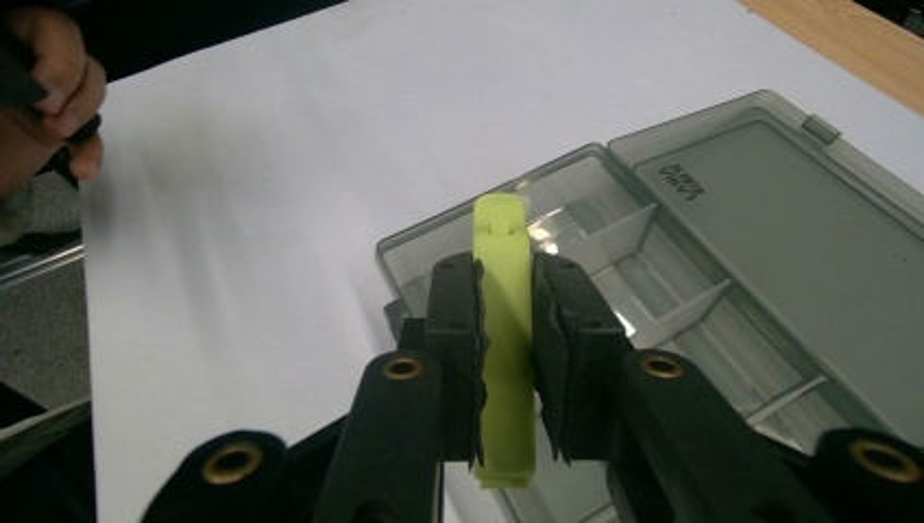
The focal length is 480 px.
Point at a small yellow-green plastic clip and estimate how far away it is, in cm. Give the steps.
Position in the image: (502, 249)
Opposite edges: (502, 194), (505, 486)
Size in pixels = sqrt((505 - 502)**2 + (486 - 194)**2) = 292 px
True size ~ 6.1 cm
Distance from the camera = focal length * true size / size in pixels = 480 * 6.1 / 292 = 10.0 cm
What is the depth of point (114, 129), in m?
0.359
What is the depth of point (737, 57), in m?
0.337
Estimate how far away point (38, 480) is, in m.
0.302
